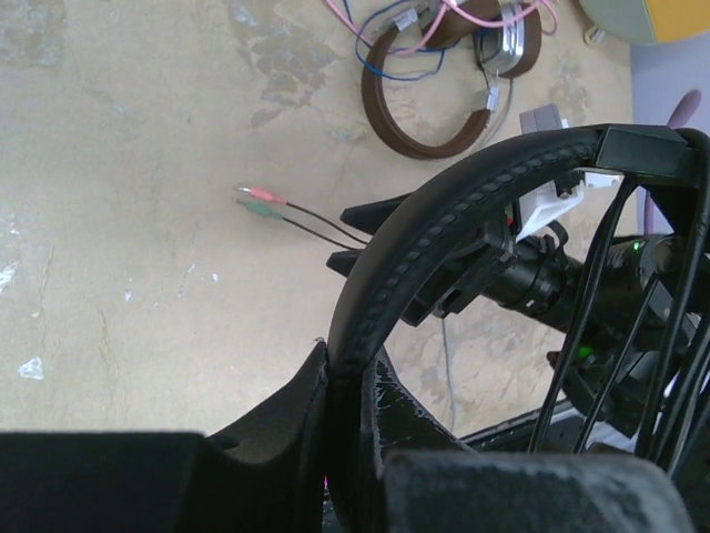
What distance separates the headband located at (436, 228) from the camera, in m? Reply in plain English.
The distance from the camera to the headband located at (436, 228) is 0.107 meters.
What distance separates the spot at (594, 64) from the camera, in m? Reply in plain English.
The distance from the camera to the spot at (594, 64) is 0.647 meters.
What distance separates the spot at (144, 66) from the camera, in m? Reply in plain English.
The distance from the camera to the spot at (144, 66) is 0.401 meters.
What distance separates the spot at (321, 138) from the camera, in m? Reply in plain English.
The distance from the camera to the spot at (321, 138) is 0.473 meters.
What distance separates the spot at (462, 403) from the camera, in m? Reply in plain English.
The distance from the camera to the spot at (462, 403) is 0.566 meters.
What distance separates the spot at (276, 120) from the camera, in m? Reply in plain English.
The distance from the camera to the spot at (276, 120) is 0.453 meters.
